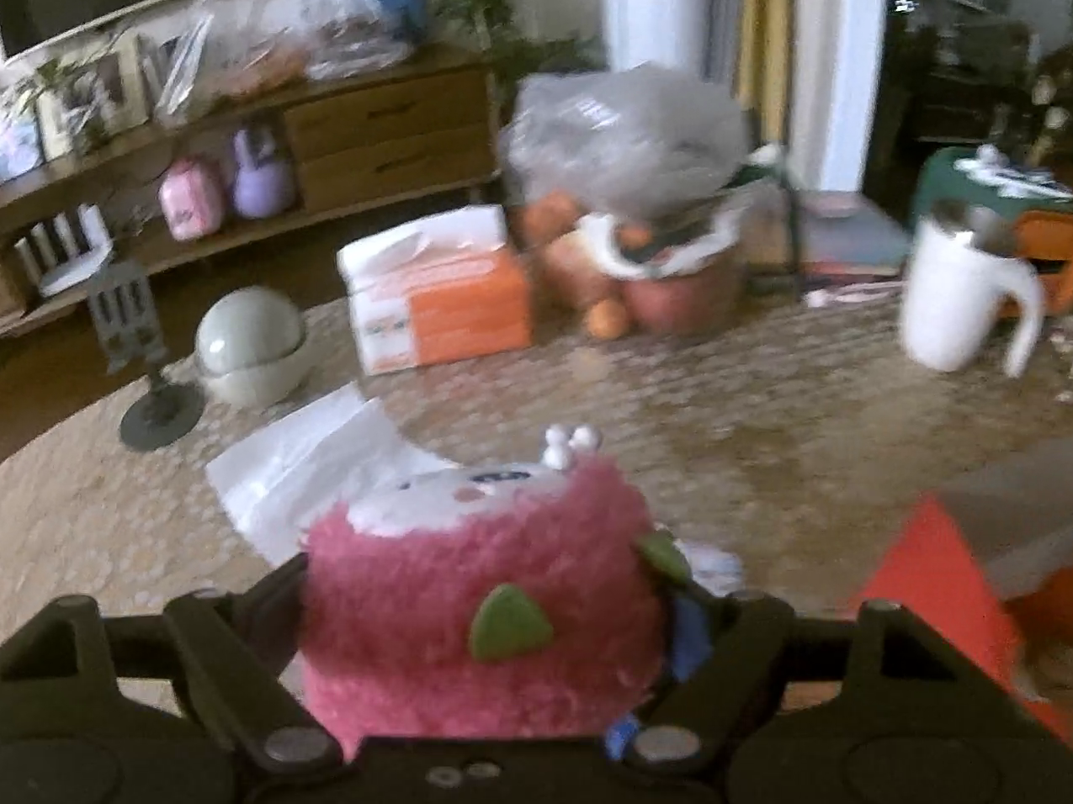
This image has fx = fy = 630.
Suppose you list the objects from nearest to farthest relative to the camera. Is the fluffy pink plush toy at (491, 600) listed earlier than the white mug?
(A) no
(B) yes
(B) yes
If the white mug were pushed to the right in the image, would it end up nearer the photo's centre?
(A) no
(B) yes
(A) no
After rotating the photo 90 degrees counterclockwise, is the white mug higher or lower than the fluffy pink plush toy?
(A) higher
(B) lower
(A) higher
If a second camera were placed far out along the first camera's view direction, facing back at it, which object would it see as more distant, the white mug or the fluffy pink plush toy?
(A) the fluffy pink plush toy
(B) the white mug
(A) the fluffy pink plush toy
